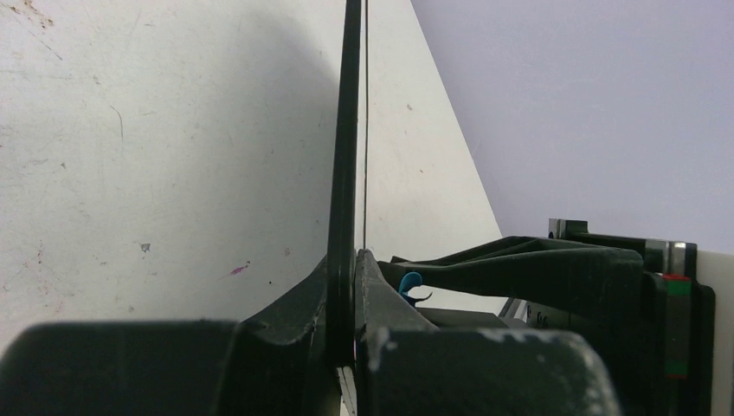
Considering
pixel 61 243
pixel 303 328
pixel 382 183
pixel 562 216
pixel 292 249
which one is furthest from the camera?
pixel 562 216

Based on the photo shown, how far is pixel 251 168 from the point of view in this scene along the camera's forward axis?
0.860 feet

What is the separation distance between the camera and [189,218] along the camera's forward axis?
0.706 feet

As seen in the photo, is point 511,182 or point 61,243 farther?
point 511,182

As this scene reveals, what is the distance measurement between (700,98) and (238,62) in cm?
60.8

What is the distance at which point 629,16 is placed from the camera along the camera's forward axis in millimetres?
537

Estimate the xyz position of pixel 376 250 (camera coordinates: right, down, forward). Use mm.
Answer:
(10, 35, 350)

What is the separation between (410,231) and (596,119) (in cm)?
39.4

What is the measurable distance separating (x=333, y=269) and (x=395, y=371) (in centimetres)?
6.1

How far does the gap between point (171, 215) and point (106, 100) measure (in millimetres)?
69

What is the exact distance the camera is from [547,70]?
604 millimetres

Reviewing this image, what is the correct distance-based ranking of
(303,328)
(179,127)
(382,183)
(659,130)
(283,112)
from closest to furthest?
(303,328) → (179,127) → (283,112) → (382,183) → (659,130)

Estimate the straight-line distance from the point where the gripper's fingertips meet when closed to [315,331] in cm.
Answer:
8.0

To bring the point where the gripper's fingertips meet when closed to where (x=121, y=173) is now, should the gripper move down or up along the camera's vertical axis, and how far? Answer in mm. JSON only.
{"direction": "up", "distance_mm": 37}

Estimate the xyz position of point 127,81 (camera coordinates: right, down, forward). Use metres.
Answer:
(-0.135, -0.074, 0.210)

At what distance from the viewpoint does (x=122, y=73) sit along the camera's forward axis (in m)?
0.209

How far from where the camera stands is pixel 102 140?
0.190 meters

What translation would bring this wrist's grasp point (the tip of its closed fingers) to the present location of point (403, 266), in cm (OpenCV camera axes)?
(2.4, 0.9, 3.0)

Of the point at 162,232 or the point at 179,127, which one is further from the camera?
the point at 179,127

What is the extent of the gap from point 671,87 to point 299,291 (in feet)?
2.156

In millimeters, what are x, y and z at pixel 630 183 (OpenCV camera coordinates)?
(411, -46, 574)

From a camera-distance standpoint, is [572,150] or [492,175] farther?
[492,175]

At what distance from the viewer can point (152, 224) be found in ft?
0.648

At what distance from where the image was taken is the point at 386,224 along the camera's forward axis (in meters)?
0.378

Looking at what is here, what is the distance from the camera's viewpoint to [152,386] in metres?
0.030

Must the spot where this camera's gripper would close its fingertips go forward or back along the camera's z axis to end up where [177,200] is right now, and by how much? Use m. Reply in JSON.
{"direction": "forward", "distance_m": 0.063}

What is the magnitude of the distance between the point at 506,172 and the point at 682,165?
0.245 meters
